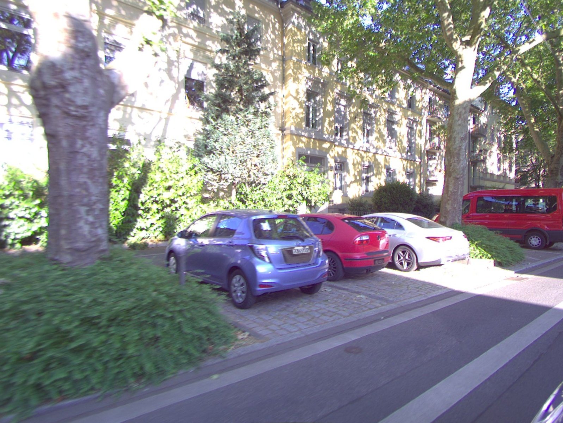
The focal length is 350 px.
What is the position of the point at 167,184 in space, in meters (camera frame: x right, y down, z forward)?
(-3.95, -0.89, 12.28)

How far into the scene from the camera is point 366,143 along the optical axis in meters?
25.7

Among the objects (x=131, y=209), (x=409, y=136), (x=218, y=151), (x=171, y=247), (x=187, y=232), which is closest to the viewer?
(x=187, y=232)

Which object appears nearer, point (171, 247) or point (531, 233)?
point (171, 247)

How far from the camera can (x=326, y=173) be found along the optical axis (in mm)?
18141

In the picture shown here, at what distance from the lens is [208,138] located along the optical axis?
46.5 ft

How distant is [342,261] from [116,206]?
298 inches

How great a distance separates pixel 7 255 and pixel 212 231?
117 inches

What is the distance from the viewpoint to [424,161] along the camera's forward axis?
31382 mm

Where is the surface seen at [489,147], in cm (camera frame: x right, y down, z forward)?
(2522, -742, 4129)

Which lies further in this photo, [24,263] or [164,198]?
[164,198]

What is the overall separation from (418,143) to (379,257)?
26115 mm

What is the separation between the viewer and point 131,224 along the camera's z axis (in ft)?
37.5

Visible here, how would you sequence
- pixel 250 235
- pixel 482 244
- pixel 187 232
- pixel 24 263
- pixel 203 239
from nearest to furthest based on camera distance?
1. pixel 24 263
2. pixel 250 235
3. pixel 203 239
4. pixel 187 232
5. pixel 482 244

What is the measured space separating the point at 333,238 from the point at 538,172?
217 feet

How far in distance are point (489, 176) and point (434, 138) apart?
15562mm

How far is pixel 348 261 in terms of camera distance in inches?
284

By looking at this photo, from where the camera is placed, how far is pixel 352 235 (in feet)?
23.8

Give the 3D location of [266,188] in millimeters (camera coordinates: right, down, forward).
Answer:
(-631, -959, 15240)

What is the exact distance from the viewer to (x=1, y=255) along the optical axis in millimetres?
4890

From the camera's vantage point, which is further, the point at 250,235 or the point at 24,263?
the point at 250,235

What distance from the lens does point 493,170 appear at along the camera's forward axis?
138 ft

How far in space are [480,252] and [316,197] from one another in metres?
8.03
